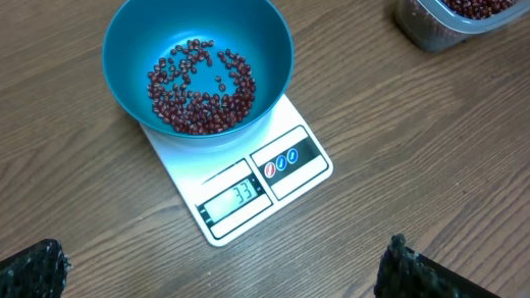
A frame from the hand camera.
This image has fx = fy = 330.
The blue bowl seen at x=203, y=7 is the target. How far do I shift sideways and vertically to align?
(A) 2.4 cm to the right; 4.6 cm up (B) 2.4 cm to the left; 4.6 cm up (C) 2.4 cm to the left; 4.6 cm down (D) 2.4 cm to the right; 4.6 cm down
B

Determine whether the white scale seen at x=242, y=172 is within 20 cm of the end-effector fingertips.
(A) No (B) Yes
A

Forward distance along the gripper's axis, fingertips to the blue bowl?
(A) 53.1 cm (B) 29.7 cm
B

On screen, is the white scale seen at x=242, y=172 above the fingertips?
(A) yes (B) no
A

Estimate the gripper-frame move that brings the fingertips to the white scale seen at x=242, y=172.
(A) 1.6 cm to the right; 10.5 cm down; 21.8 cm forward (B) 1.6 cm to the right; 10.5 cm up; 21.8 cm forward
A

